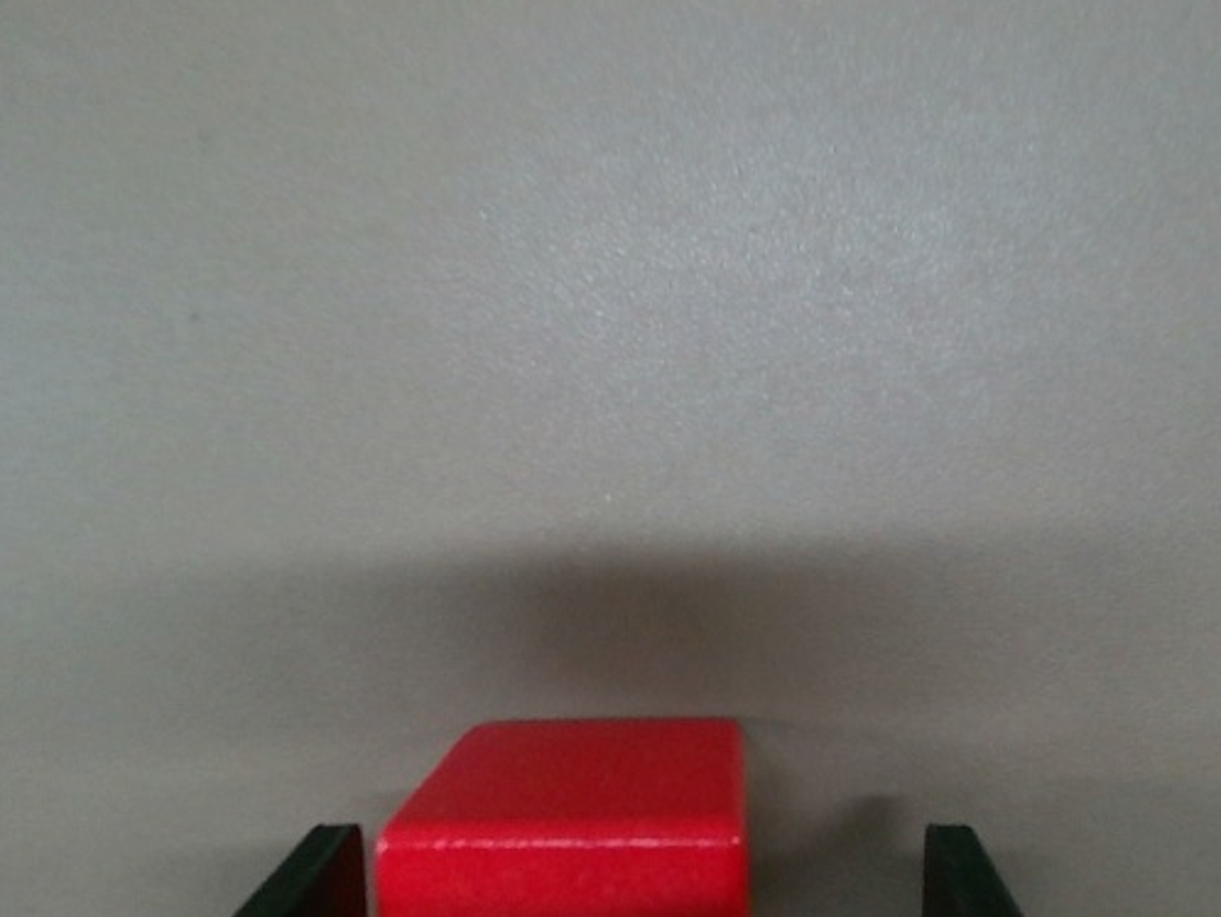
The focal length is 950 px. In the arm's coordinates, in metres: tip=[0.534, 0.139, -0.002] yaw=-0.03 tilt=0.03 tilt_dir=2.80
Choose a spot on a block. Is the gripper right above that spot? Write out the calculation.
Block: pixel (565, 891)
Going straight down, the gripper lands at: (647, 848)
Gap right in the image ≈ -0.005 m
Gap up in the image ≈ 0.016 m (measured in the arm's xy plane; from this camera angle, the point appears below the landing spot)
Image right, in the arm's axes = (cos(yaw), sin(yaw)) = (cos(-0.03), sin(-0.03)) = (1.000, -0.030)
Image up, in the arm's axes = (-sin(yaw), cos(yaw)) = (0.030, 1.000)
Move = gap right × image right + gap up × image up = -0.005 × (1.000, -0.030) + 0.016 × (0.030, 1.000) = (-0.005, 0.016) m
Goal = tip + move = (0.534, 0.139) + (-0.005, 0.016) = (0.529, 0.155) m
Length of the move = √((-0.005)² + 0.016²) = 0.017 m
Lined up (within 0.02 m)? 0.017 < 0.02, so yes
